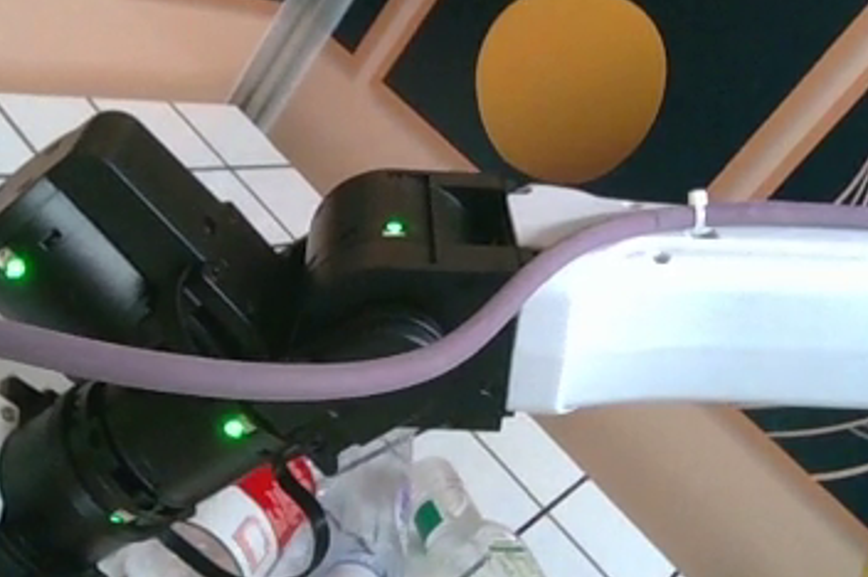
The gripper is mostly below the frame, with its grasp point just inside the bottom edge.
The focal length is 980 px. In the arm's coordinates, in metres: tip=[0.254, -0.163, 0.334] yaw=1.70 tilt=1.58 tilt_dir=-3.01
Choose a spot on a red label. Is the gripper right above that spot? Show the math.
Red label: pixel (272, 521)
Going straight down, the gripper lands: below the picture
Offset right in the picture ≈ 0.104 m
Offset up in the picture ≈ 0.298 m
Picture right, in the arm's axes = (cos(yaw), sin(yaw)) = (cos(1.70), sin(1.70)) = (-0.129, 0.992)
Picture up, in the arm's axes = (-sin(yaw), cos(yaw)) = (-0.992, -0.129)
Move = offset right × picture right + offset up × picture up = 0.104 × (-0.129, 0.992) + 0.298 × (-0.992, -0.129) = (-0.309, 0.065) m
Goal = tip + move = (0.254, -0.163) + (-0.309, 0.065) = (-0.055, -0.098) m
Distance to move = √((-0.309)² + 0.065²) = 0.316 m
Lined up (within 0.02 m)? 0.316 ≥ 0.02, so no
